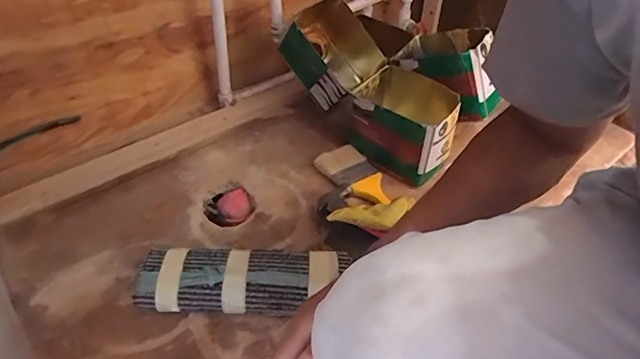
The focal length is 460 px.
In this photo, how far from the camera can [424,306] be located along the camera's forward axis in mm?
222

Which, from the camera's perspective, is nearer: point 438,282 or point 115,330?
point 438,282

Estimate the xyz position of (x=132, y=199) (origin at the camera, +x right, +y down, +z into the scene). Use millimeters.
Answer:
(-294, 31, 734)

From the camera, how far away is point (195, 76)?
0.883 m

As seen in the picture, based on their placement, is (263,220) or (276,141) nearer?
(263,220)

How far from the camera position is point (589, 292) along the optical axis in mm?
247

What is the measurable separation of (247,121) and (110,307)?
0.415 metres

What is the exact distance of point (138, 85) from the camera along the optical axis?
806mm

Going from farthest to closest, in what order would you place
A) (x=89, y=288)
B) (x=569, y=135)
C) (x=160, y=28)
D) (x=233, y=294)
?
(x=160, y=28), (x=89, y=288), (x=233, y=294), (x=569, y=135)

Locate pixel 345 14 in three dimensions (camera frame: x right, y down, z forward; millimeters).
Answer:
(45, -293, 823)

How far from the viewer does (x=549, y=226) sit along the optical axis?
27.7 centimetres

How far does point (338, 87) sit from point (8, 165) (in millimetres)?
534

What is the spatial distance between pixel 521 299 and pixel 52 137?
2.503ft

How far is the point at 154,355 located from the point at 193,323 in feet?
0.179

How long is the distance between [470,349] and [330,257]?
37.5 centimetres

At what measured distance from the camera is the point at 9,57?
2.180 feet

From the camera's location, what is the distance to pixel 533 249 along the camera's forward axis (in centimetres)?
25.3

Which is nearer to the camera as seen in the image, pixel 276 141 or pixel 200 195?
pixel 200 195

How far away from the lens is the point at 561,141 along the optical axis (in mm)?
418

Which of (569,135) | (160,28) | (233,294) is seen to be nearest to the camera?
(569,135)

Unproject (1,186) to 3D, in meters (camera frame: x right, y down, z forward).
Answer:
(-0.495, 0.010, 0.730)

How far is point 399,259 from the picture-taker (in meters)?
0.248

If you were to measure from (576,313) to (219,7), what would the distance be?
69.9 centimetres
